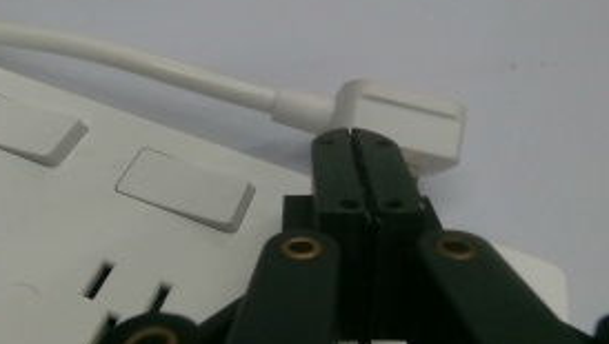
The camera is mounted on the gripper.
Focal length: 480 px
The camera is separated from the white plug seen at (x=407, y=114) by 13 cm.
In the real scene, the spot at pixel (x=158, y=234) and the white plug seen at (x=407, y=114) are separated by 7 cm, point to point.
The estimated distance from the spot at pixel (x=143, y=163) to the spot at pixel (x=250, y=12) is 10 cm.
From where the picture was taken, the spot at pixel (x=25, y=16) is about 17 cm away.
